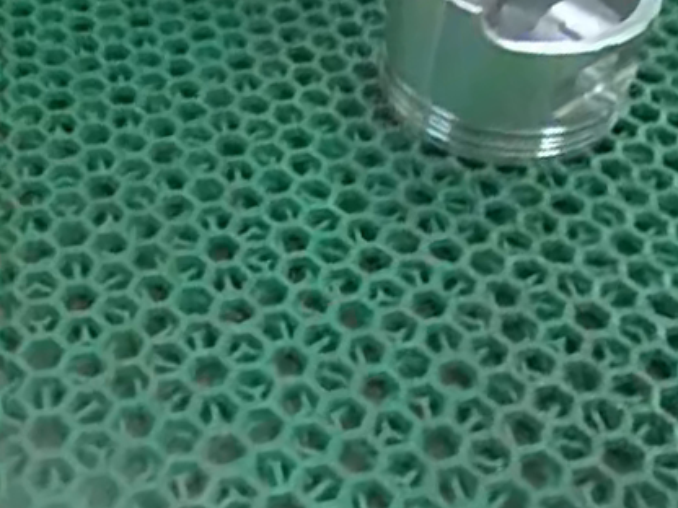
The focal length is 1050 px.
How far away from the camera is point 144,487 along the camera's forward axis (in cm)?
24.3

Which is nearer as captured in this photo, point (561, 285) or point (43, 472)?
point (43, 472)

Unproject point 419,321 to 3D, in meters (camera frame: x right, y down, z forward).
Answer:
(0.021, 0.018, 0.289)

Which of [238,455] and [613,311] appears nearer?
[238,455]

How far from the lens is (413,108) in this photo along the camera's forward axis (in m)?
0.341

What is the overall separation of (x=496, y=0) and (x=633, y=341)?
0.372 feet

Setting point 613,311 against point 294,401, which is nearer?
point 294,401

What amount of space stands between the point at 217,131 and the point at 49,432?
0.389 feet

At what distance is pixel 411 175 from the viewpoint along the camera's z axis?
326 millimetres

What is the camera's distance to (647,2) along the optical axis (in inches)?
12.56

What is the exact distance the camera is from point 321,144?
1.082 feet

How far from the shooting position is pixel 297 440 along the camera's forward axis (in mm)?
260

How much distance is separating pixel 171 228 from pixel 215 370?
0.163 ft

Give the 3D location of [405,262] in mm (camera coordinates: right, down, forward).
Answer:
(18, 2, 300)

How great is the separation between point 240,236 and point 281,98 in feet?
0.209

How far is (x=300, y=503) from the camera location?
0.815ft

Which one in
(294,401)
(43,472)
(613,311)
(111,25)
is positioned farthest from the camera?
(111,25)

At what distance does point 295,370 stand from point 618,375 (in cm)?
8.3

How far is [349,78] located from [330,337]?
0.108 metres

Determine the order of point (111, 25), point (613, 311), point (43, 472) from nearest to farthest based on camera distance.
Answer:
point (43, 472), point (613, 311), point (111, 25)

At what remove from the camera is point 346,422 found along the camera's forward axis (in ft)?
0.869

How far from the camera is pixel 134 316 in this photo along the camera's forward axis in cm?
27.7

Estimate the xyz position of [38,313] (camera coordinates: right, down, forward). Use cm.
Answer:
(-8.0, 1.6, 27.2)
